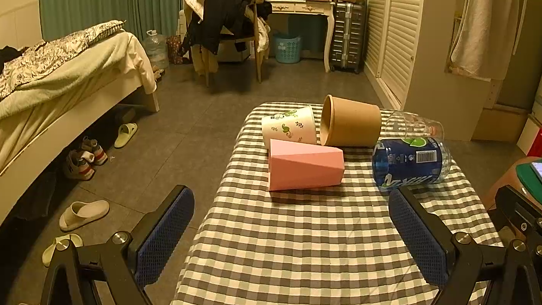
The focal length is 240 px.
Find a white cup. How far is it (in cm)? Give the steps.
Position in the image: (289, 125)
Edges: (262, 130), (315, 125)
Size in pixels = sqrt((315 - 262)**2 + (130 - 125)**2) = 53 px
True size ~ 8.2 cm
Depth = focal length * true size / size in pixels = 240 * 8.2 / 53 = 37.1 cm
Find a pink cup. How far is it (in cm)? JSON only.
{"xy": [306, 169], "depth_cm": 29.0}
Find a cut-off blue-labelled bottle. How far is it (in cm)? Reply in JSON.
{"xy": [411, 163], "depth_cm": 28.5}
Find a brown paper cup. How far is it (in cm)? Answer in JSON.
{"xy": [352, 121], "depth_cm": 36.1}
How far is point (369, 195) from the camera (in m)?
0.304
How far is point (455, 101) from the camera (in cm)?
118.8
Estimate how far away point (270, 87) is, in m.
1.963
